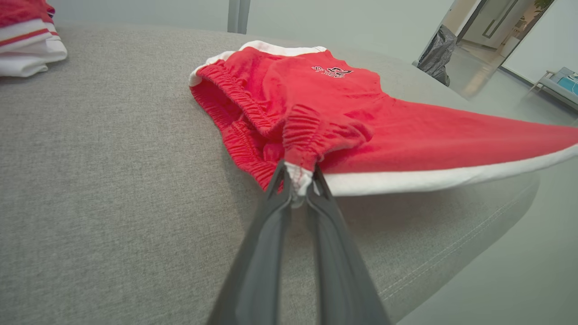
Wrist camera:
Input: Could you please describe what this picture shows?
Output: A dark two-fingered gripper is holding part of a red and white garment over a grey fabric-covered surface, with another folded red and white item at the left edge.
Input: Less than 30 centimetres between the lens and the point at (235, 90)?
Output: Yes.
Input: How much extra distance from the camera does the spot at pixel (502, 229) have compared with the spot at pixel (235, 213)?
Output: 13.0 centimetres.
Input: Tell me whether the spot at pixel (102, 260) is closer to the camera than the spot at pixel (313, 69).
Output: Yes.
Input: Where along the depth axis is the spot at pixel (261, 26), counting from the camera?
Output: 70.5 centimetres.
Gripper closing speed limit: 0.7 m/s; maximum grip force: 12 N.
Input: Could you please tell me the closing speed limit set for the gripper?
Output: The gripper's closing speed limit is 0.7 m/s.
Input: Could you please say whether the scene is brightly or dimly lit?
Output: The scene is brightly and fairly evenly lit.
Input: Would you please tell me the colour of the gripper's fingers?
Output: The gripper's fingers are dark grey.
